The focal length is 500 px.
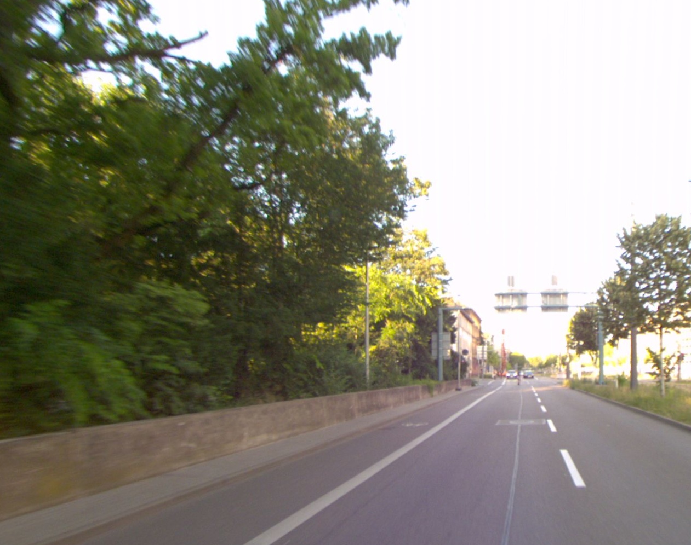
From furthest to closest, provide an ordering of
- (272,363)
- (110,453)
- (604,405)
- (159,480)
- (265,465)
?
(604,405)
(272,363)
(265,465)
(159,480)
(110,453)

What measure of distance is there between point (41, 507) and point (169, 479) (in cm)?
196

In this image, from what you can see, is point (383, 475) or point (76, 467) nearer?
point (76, 467)

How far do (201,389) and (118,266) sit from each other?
162 inches

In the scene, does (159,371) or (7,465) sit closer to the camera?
(7,465)

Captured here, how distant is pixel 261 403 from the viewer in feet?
44.0

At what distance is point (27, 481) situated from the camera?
605 centimetres

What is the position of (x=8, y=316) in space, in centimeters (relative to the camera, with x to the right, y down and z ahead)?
(-400, 68, 752)

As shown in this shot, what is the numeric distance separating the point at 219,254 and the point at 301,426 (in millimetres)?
4948

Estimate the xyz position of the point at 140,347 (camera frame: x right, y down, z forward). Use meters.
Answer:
(-3.43, 1.43, 9.93)

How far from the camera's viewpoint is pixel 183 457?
8.26 meters

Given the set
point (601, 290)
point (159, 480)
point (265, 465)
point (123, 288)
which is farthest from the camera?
point (601, 290)

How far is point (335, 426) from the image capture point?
45.6ft

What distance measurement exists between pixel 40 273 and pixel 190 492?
333 cm

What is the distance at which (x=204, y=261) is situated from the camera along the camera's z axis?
1742cm

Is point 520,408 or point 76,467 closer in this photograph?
point 76,467

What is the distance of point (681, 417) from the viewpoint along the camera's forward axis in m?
10.6

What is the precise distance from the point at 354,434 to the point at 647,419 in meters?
8.67

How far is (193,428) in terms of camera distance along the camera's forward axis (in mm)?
8577

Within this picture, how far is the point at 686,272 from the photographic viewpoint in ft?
54.1

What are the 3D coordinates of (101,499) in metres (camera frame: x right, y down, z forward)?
(-2.97, 2.90, 6.83)

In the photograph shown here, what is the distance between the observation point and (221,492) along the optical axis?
733 cm

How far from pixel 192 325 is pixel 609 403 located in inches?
677
